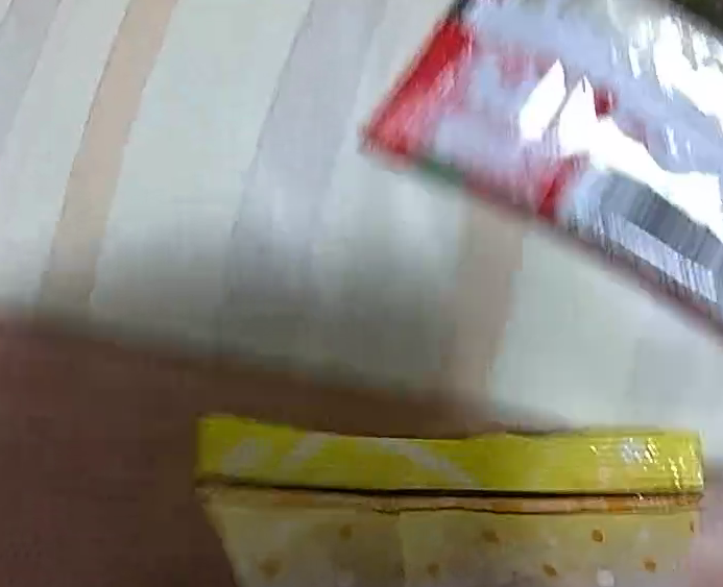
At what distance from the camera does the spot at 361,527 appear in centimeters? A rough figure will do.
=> 8 cm
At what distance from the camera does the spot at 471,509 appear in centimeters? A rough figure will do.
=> 8 cm
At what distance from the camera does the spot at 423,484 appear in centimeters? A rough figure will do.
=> 8 cm
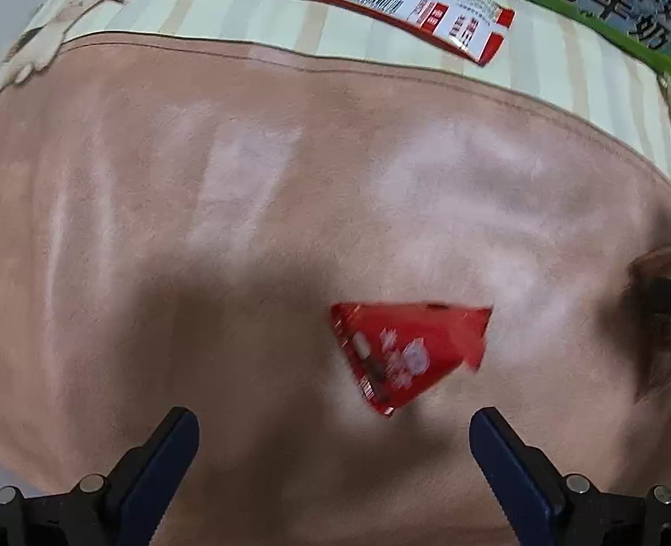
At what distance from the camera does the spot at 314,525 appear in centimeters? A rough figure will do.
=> 18 cm
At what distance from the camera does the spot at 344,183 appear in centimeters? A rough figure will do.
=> 19 cm
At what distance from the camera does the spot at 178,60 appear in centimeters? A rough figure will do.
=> 19 cm
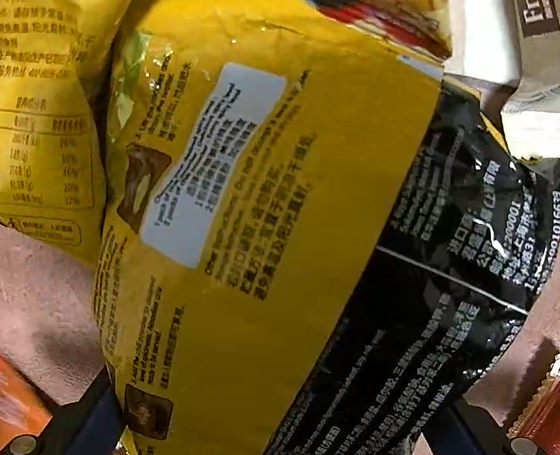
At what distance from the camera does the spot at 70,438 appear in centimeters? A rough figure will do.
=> 7 cm
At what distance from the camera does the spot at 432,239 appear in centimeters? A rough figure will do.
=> 6 cm
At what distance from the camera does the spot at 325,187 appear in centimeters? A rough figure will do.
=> 7 cm
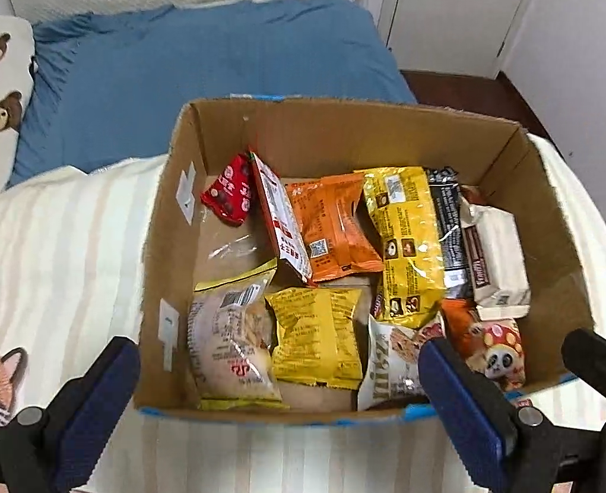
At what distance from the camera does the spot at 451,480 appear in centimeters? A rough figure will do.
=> 27 cm
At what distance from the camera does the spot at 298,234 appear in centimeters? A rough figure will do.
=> 33 cm
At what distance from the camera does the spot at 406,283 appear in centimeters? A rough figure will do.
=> 30 cm
